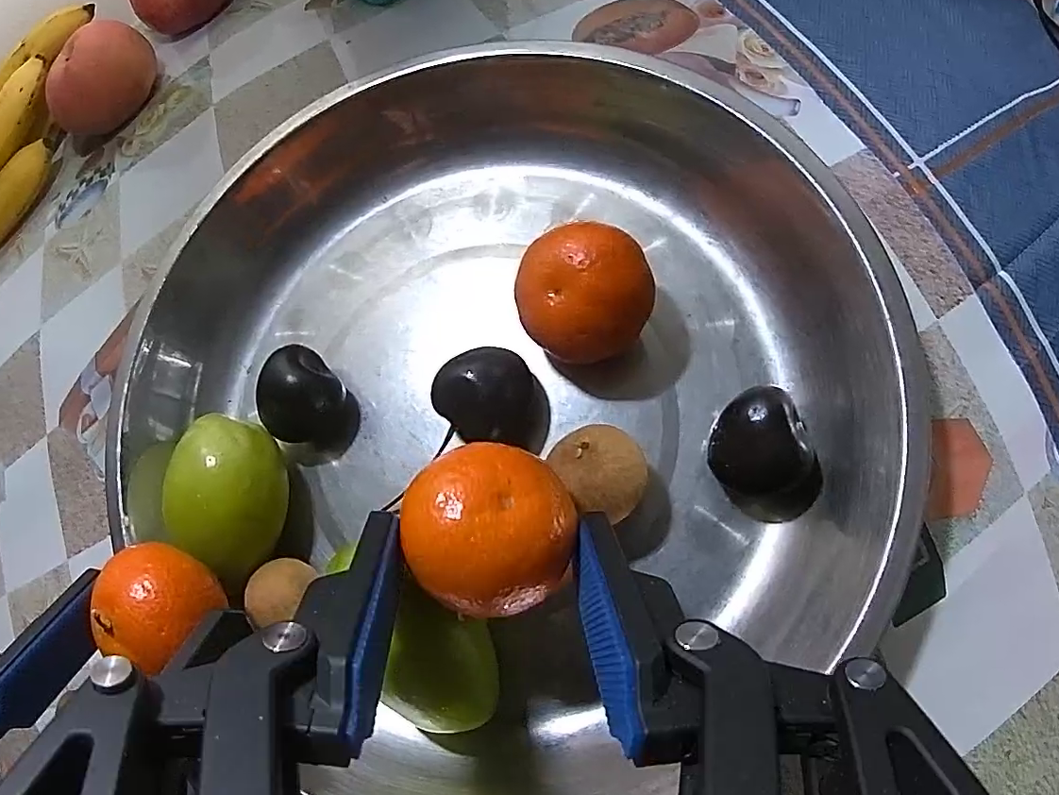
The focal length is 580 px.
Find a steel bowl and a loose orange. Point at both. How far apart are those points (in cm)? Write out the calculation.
Steel bowl: pixel (844, 261), depth ≈ 12.2 cm
Loose orange: pixel (584, 294), depth ≈ 13.5 cm
Offset in the image plane ≈ 6.7 cm
Depth offset = 13.5 − 12.2 = 1.3 cm
Total distance = √(offset in the image plane² + depth offset²) = √(6.7² + 1.3²) = 6.8 cm
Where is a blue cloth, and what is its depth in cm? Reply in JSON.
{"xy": [910, 43], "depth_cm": 16.1}
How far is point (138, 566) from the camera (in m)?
0.118
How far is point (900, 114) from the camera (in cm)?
15.5
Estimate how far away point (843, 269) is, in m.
0.123
